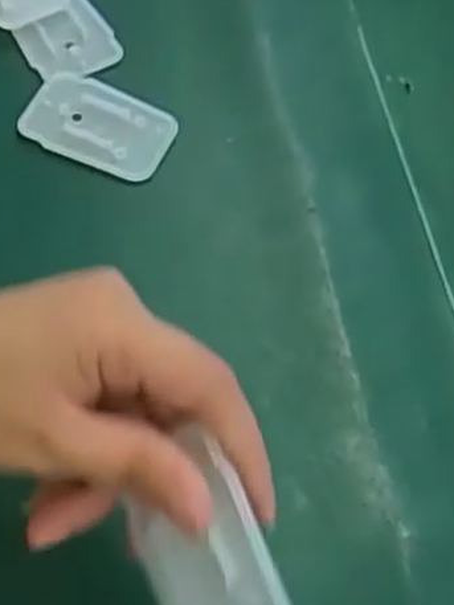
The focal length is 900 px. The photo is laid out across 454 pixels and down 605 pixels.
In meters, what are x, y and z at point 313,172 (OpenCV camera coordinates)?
(0.039, -0.059, 0.409)

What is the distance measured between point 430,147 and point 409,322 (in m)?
0.108

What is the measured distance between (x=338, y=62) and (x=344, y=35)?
22 mm

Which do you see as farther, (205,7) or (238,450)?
(205,7)

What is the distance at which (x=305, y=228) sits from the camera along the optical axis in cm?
39.8

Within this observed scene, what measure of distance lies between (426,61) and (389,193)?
103 millimetres

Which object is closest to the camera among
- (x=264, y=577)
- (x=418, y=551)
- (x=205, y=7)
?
(x=264, y=577)

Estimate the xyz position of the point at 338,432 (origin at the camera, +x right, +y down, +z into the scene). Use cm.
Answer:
(4.3, 5.0, 35.5)

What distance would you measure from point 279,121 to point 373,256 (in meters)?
0.081

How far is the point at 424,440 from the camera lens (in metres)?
0.355

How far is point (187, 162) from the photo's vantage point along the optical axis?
41.9 cm

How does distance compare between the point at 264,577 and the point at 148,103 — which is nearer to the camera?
the point at 264,577

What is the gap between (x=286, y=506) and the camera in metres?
0.344

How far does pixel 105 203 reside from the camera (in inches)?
16.48

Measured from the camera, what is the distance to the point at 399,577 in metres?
0.336

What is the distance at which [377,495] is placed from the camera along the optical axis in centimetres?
34.5

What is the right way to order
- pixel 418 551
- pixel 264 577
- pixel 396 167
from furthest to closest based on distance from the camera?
pixel 396 167 → pixel 418 551 → pixel 264 577

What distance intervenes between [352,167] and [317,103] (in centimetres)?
3.8

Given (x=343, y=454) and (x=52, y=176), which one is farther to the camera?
(x=52, y=176)

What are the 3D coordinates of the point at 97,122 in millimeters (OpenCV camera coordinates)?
(-61, -85, 418)

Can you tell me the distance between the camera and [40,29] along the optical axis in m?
0.439

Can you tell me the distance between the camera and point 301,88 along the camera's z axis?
42.9 cm

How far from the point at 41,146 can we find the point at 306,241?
0.131 metres
